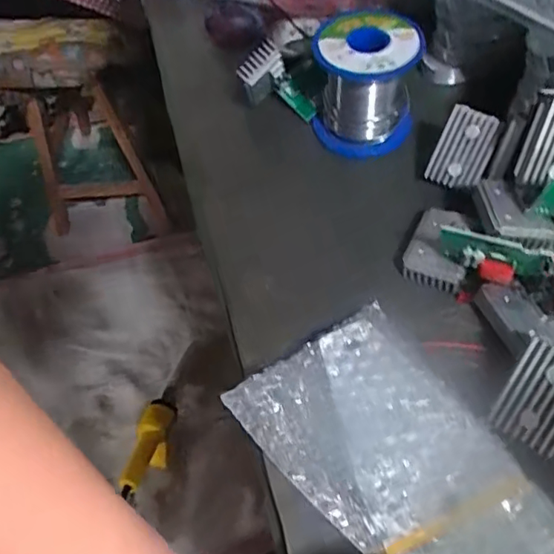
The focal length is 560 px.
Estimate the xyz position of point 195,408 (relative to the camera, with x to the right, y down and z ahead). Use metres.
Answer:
(-0.161, 0.262, 1.106)

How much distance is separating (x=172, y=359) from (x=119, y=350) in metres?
0.116

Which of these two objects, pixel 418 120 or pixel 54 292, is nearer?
pixel 418 120

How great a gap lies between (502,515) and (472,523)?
0.039 ft

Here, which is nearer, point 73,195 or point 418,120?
point 418,120

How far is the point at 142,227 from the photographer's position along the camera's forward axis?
1.357 m

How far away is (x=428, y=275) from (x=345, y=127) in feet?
0.411

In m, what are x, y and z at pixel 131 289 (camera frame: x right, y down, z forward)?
(-0.355, 0.030, 1.360)

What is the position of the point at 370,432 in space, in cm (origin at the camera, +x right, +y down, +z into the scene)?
(4.2, 6.9, 24.7)

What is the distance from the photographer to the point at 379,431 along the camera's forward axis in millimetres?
247

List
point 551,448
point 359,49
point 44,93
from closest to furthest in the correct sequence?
1. point 551,448
2. point 359,49
3. point 44,93

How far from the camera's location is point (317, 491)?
235mm

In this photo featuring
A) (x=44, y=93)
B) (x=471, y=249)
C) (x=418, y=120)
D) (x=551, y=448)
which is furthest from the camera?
(x=44, y=93)

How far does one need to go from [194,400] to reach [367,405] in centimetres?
89.9

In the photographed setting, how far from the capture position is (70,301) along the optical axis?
1.376m

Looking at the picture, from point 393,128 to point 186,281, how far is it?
104.1 cm

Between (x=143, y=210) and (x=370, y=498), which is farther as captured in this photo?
(x=143, y=210)

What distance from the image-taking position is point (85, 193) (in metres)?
1.331

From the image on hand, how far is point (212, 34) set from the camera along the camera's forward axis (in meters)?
0.447

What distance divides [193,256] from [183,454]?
18.64 inches

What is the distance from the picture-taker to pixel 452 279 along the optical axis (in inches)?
11.89

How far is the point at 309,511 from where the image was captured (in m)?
0.248

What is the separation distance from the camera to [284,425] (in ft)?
0.818
